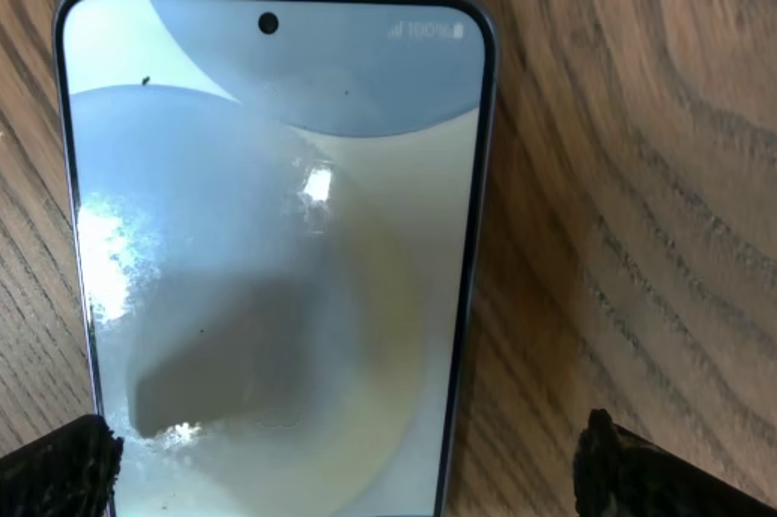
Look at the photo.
Would the gripper have to move left or right to meet the phone @ (x=277, y=122)?
A) left
B) right
Answer: A)
To get the phone @ (x=277, y=122) straight ahead of the gripper, up or down in its camera view?
A) up
B) down
Answer: A)
Say the depth of the phone @ (x=277, y=122).
A) 3 in
B) 2 in
Answer: A)
